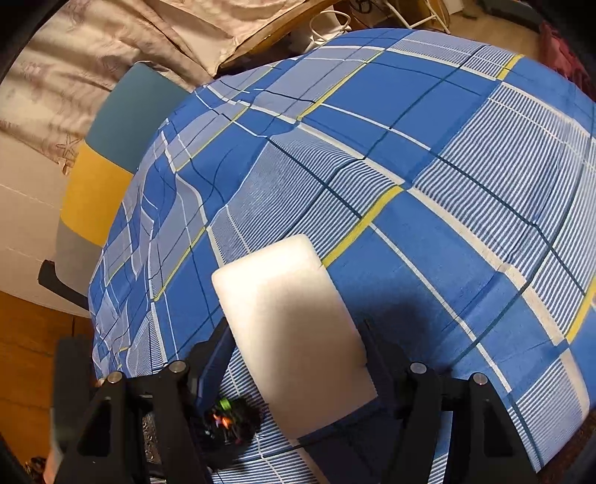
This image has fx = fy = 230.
- Find the depth of the surface at (317, 286). (Unit: centimetres) Round it. Answer in JSON.
- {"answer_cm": 11}
- What depth does the camera see the surface at (314, 78) at? (Unit: centimetres) Round it. Answer in JSON.
- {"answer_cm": 25}
- The surface at (150, 336) and the surface at (423, 124): which of them is farther from the lens? Answer in JSON.
- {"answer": "surface at (150, 336)"}
